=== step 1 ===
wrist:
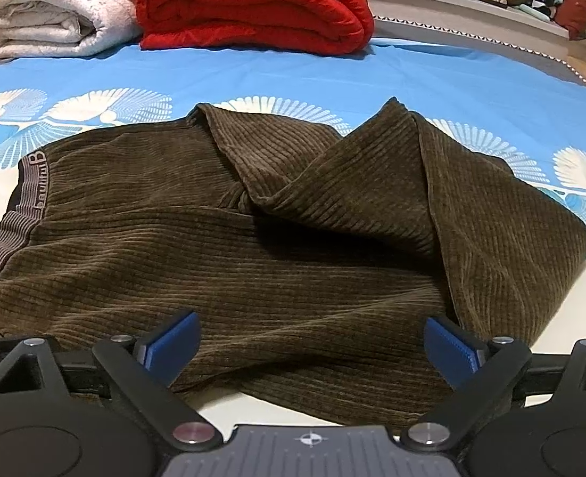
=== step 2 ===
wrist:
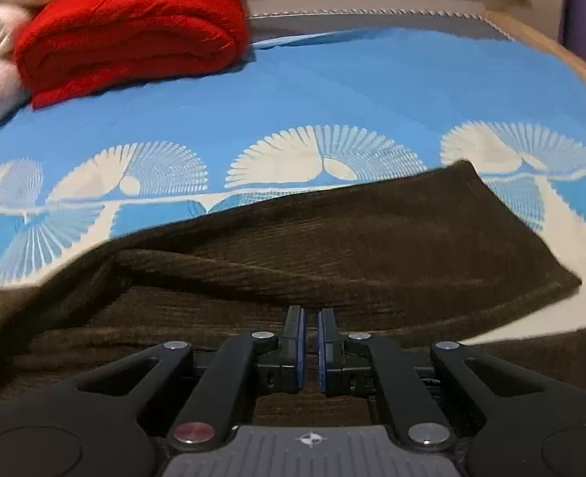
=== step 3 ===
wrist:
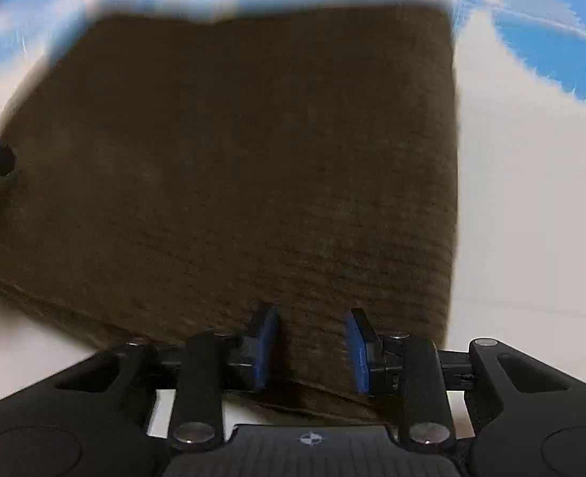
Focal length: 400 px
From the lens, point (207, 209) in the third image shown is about 17.7 cm away.
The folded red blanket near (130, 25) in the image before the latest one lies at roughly 68.3 cm from the camera.
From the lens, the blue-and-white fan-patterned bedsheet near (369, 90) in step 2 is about 68.2 cm away.
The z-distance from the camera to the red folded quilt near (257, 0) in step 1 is 74.0 cm.
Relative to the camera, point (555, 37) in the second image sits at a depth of 93.5 cm.
